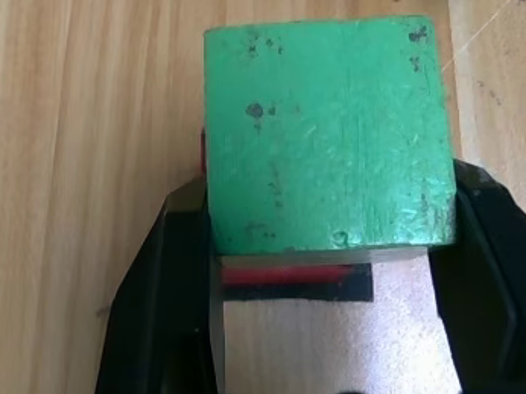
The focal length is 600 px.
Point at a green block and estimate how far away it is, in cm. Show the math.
Position in the image: (330, 136)
Edges: (206, 148), (448, 136)
Size in pixels = √((448 − 206)² + (148 − 136)²) = 242 px
Physical size ≈ 4.5 cm
Depth = focal length × physical size / size in pixels = 600 × 4.5 / 242 = 11.2 cm
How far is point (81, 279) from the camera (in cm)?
19.5
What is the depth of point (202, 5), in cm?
22.6
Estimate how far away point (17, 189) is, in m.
0.20
